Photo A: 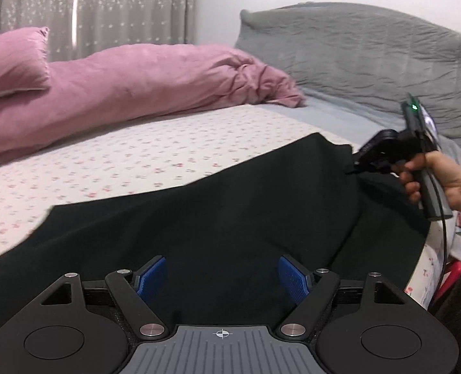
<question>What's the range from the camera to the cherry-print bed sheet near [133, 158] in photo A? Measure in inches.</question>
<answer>Maybe 16.3in.</answer>
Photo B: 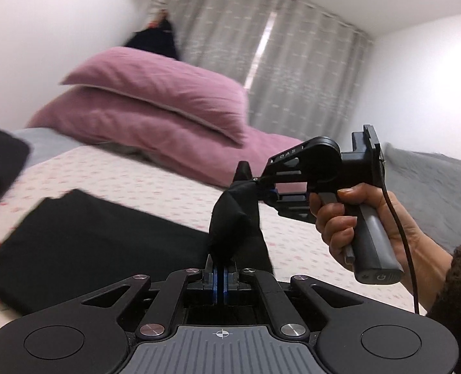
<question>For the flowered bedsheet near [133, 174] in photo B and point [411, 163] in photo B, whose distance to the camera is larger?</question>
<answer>Point [411, 163] in photo B, I'd say.</answer>
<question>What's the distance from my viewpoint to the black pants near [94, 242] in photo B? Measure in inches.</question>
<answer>The depth is 8.8in.</answer>
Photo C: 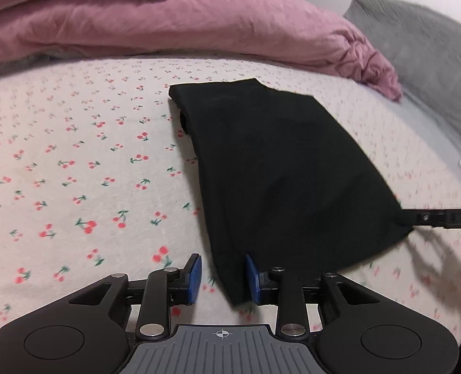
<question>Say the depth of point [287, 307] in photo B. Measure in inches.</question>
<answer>Looks like 2.6in.</answer>
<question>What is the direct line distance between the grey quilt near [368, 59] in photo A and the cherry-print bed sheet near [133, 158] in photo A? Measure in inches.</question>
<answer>approx 45.7in</answer>
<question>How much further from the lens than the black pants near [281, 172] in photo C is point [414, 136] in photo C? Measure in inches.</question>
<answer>Depth difference is 12.2in.</answer>
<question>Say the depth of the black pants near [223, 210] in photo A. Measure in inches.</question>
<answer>The camera is 10.6in from the black pants near [223, 210] in photo A.</answer>
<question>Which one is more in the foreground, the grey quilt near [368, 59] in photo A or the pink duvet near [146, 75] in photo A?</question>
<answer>The pink duvet, by the look of it.</answer>
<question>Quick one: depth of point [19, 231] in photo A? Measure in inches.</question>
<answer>Point [19, 231] in photo A sits about 8.7in away.</answer>
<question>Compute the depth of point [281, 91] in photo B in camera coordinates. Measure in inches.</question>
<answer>Its depth is about 93.2in.</answer>
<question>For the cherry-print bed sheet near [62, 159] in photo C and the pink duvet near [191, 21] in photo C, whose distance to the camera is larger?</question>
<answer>I'd go with the pink duvet.</answer>
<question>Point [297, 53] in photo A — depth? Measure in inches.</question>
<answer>49.2in from the camera.</answer>
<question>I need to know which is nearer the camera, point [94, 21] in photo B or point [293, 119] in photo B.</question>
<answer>Closer: point [94, 21] in photo B</answer>
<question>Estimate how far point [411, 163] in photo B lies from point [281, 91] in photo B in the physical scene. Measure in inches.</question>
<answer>Roughly 58.4in.</answer>
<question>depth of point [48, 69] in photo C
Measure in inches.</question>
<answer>That's 13.9in.</answer>
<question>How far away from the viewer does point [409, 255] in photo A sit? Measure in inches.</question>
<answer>That's 8.7in.</answer>
